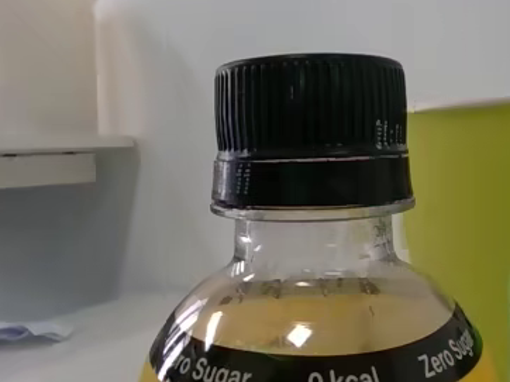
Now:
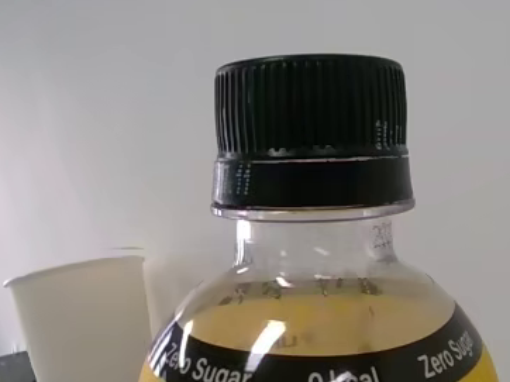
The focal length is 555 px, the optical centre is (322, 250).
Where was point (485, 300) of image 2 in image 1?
out of view
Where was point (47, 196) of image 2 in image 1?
out of view
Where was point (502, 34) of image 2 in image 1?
out of view
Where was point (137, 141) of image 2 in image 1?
out of view
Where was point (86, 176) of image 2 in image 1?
out of view
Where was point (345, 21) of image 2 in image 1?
out of view
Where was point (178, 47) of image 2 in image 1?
out of view
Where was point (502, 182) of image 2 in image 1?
out of view
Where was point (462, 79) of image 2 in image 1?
out of view
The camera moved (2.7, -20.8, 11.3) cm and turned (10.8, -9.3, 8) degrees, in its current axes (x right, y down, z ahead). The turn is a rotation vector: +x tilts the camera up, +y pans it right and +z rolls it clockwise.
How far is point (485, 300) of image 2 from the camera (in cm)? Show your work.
Match in image 1: out of view, so can't triangulate
Depth ≈ 45.4 cm
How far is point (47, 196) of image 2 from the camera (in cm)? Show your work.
Match in image 1: out of view, so can't triangulate
Depth ≈ 115.2 cm
